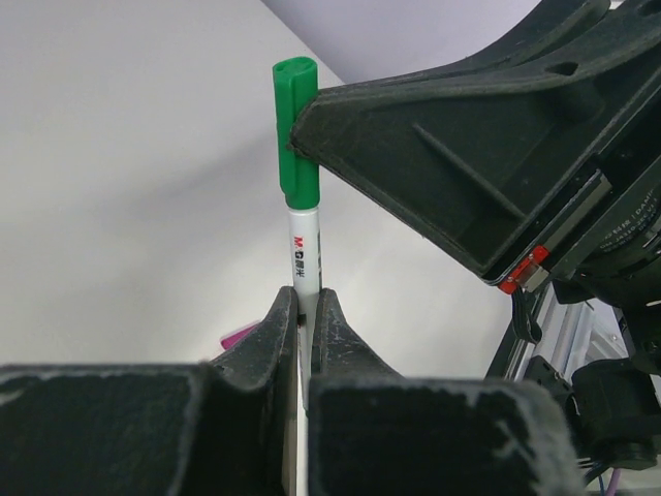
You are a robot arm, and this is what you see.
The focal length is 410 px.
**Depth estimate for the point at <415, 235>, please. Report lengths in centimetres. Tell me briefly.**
The depth is 54.5cm.

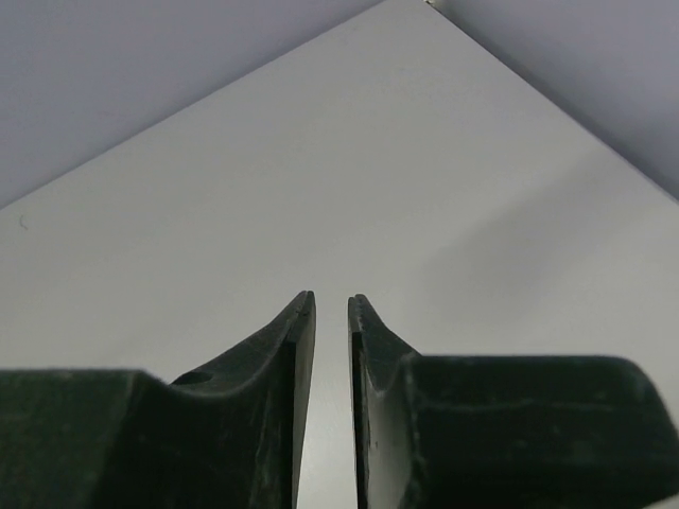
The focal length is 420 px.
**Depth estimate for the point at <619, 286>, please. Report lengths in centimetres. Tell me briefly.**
The depth is 30.6cm.

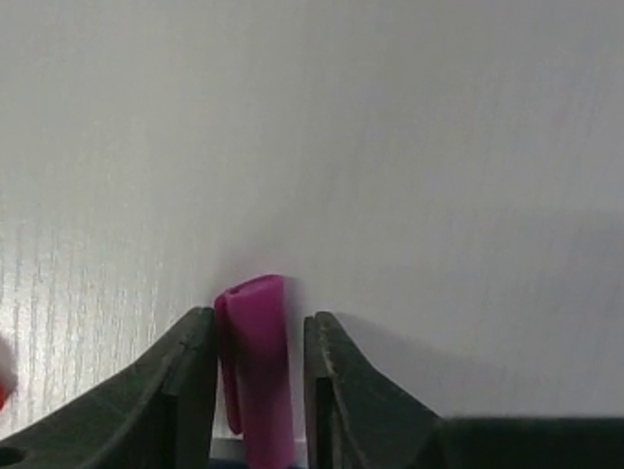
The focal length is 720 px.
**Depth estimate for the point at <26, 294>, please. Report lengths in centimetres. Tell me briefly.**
The depth is 14.4cm.

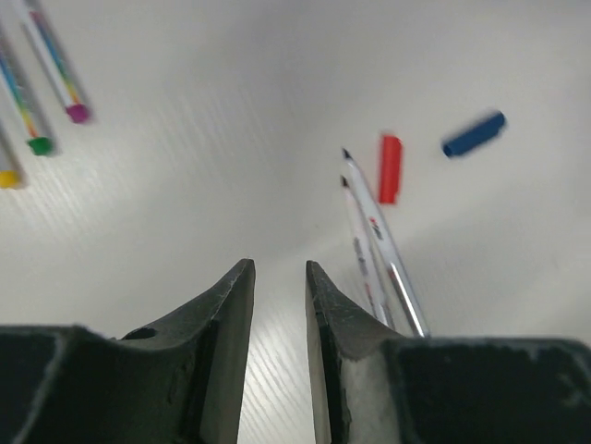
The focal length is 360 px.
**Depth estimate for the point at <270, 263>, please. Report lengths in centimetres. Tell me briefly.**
The depth is 22.5cm.

